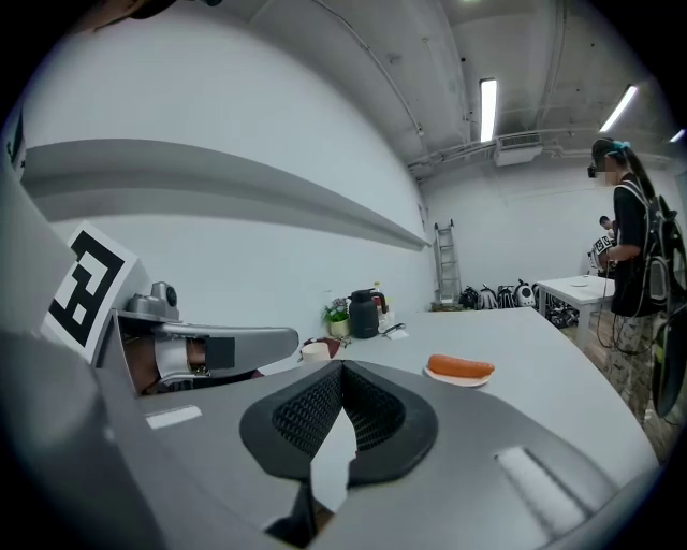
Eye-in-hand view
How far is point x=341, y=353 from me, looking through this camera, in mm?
About 593 mm
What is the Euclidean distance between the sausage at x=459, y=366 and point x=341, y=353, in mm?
About 410 mm
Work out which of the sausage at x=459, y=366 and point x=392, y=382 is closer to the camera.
Point x=392, y=382
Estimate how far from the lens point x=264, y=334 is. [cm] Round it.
About 11 cm
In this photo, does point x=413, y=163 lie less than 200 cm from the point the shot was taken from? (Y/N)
N
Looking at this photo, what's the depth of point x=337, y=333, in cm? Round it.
About 77 cm
